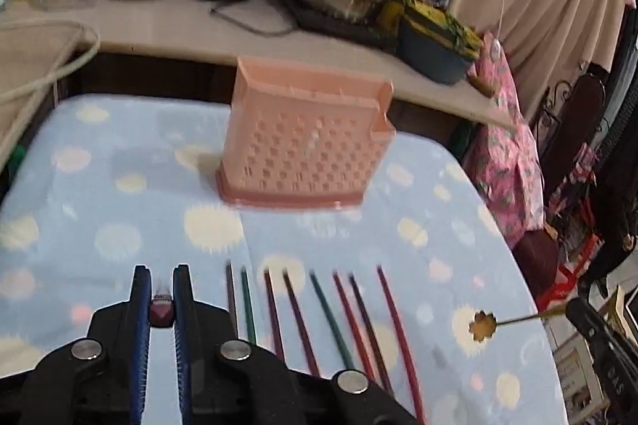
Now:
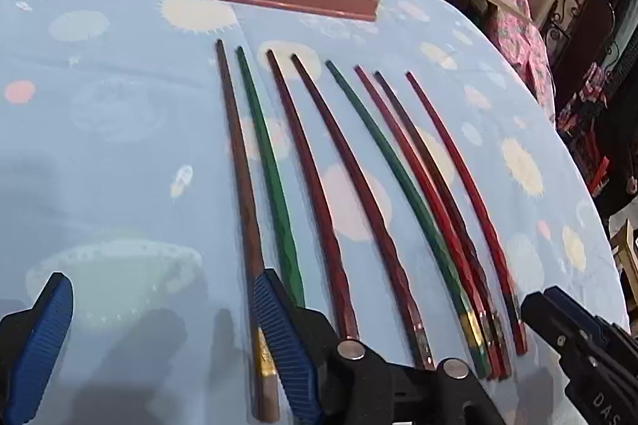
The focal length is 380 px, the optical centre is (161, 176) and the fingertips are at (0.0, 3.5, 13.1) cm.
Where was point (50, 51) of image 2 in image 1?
[99, 270]
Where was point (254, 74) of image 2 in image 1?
[253, 297]
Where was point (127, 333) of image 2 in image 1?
out of view
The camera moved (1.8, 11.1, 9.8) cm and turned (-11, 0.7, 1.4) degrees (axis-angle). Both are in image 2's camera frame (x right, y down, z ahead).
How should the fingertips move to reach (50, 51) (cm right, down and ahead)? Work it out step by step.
Match in image 1: (99, 270)
Lens distortion: too large to triangulate
Depth by eye ~ 24.6 cm
Right of the camera ~ -7.7 cm
Down from the camera ~ -8.7 cm
Offset = (right, down, depth) - fingertips = (-7.7, -8.7, 24.6) - (0.0, 3.5, 13.1) = (-7.7, -12.2, 11.5) cm
Between the fingers? no
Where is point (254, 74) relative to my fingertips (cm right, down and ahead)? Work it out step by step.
Match in image 1: (253, 297)
Lens distortion: too large to triangulate
Depth by eye ~ 24.5 cm
Right of the camera ~ 6.3 cm
Down from the camera ~ -6.9 cm
Offset = (right, down, depth) - fingertips = (6.3, -6.9, 24.5) - (0.0, 3.5, 13.1) = (6.3, -10.4, 11.4) cm
Between the fingers? no
